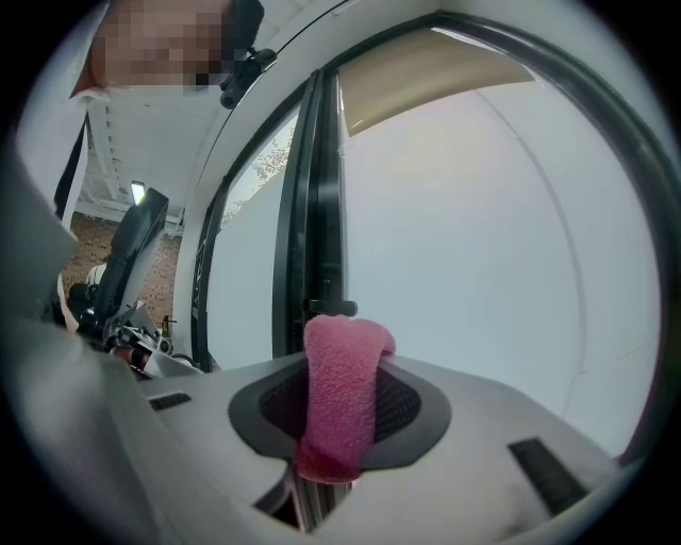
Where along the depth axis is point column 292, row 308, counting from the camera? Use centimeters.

33.5 centimeters

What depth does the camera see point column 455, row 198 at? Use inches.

9.2 inches

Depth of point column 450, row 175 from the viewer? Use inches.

9.6 inches

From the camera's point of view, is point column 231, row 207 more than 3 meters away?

No

